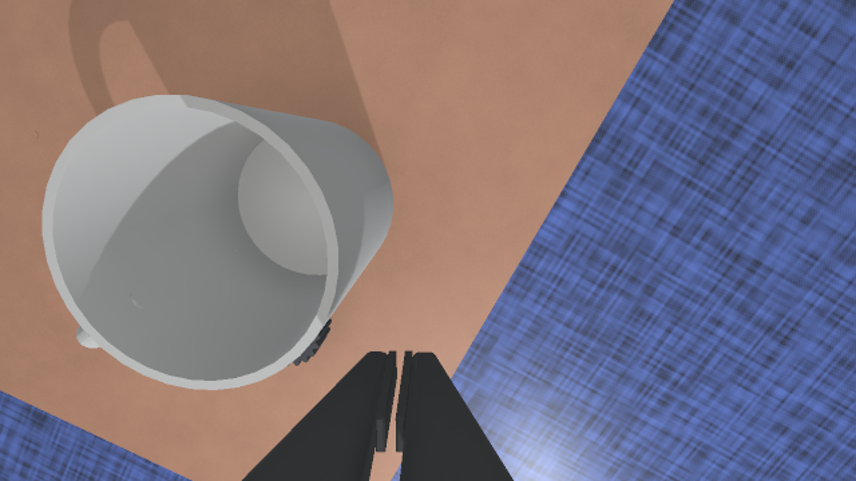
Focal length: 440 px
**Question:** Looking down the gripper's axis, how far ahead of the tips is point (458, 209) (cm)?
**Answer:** 10.4 cm

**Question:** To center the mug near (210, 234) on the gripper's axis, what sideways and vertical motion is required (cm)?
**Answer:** left by 9.1 cm; up by 2.2 cm

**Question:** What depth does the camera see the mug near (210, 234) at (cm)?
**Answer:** 19.6 cm

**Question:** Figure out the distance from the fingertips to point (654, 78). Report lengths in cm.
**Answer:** 17.8 cm

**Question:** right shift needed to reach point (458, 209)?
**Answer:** yes

